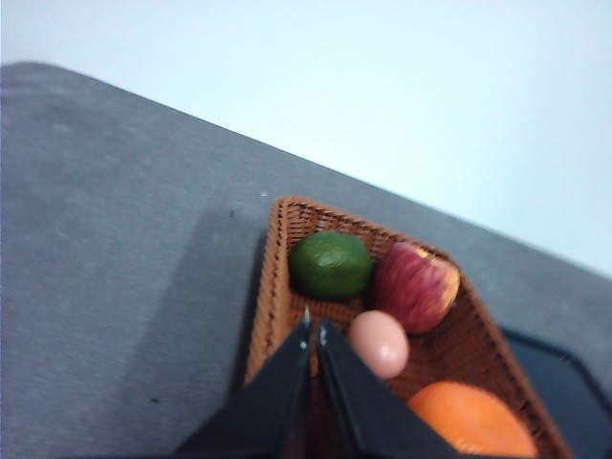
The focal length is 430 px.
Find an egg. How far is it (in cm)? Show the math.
Position in the image: (378, 344)
Edges: (358, 316), (402, 367)
Size in the image = √((402 − 358)² + (367 − 316)²) = 67 px
True size ≈ 5.0 cm
Distance = focal length × true size / size in the image = 430 × 5.0 / 67 = 32.1 cm
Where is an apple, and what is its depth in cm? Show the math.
Position in the image: (414, 286)
Edges: (376, 271), (450, 309)
Size in the image = √((450 − 376)² + (309 − 271)²) = 83 px
True size ≈ 6.9 cm
Distance = focal length × true size / size in the image = 430 × 6.9 / 83 = 35.7 cm
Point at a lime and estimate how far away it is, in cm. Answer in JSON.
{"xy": [332, 265], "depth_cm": 35.2}
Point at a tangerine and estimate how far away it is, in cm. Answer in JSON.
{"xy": [472, 421], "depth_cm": 23.5}
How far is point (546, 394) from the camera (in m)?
0.41
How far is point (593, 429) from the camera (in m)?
0.39
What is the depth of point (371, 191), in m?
0.74
